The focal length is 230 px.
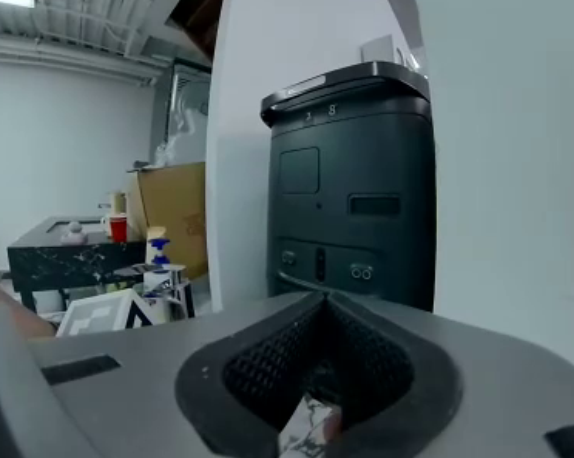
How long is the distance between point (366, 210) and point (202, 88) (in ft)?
5.617

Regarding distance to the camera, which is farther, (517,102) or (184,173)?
(184,173)

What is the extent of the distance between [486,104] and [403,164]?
394 millimetres

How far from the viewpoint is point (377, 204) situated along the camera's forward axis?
1.647 ft

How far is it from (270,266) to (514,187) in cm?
73.6

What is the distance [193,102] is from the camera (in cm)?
156.1

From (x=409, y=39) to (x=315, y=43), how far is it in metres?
4.851

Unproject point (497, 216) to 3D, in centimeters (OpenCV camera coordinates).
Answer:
(12.3, -0.2, 10.6)

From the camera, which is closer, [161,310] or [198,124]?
[161,310]

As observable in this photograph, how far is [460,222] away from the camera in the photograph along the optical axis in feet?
0.405

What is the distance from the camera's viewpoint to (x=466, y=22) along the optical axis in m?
0.087

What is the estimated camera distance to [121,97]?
2.693 meters

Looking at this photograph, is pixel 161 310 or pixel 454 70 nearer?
pixel 454 70

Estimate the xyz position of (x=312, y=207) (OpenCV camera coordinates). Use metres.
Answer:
(0.068, -0.057, 0.626)

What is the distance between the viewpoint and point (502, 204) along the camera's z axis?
102 mm

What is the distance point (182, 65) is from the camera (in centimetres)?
144.3

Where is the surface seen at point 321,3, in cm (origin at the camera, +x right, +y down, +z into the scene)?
(17.3, -143.7, 106.2)

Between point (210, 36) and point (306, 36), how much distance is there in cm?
152.6

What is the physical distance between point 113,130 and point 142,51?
44.44 inches

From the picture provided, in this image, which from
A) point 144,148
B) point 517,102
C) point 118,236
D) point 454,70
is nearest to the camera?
point 517,102

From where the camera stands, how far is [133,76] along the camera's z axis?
2.642m

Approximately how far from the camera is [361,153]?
50.7 cm

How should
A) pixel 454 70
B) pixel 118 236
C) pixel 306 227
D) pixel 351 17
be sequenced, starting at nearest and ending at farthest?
pixel 454 70 → pixel 306 227 → pixel 118 236 → pixel 351 17
